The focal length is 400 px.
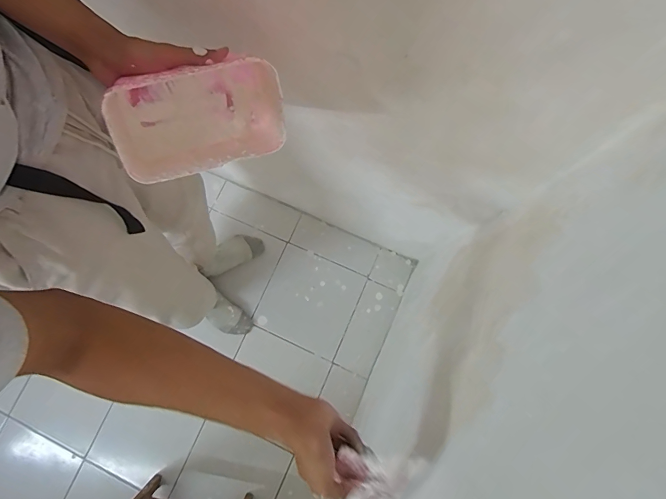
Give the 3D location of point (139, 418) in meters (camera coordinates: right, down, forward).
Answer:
(-0.687, 0.600, 1.392)

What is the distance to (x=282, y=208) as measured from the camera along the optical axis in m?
1.372

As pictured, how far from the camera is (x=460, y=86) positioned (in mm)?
444

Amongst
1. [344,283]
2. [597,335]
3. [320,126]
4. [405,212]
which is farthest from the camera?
[344,283]

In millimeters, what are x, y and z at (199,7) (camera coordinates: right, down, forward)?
(-165, -299, 469)

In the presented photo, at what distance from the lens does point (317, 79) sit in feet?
1.709

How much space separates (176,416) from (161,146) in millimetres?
1284

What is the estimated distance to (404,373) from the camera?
1.241m

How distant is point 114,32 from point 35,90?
4.25 inches

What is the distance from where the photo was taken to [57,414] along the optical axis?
4.206 ft

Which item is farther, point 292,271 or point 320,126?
point 292,271

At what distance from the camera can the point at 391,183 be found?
79.6 cm

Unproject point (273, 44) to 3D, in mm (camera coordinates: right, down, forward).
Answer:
(-74, -252, 475)

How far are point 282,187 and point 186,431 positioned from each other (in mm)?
939

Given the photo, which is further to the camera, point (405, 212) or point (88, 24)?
point (405, 212)

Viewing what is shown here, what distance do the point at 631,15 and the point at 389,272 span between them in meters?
1.061

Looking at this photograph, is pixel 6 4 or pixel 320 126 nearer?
pixel 6 4

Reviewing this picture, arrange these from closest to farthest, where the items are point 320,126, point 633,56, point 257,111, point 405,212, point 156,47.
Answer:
point 633,56
point 156,47
point 257,111
point 320,126
point 405,212

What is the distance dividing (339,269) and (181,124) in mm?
912

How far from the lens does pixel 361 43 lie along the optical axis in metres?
0.424

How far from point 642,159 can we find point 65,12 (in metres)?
0.647

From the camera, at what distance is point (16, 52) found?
15.57 inches

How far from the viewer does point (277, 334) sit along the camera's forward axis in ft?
4.211
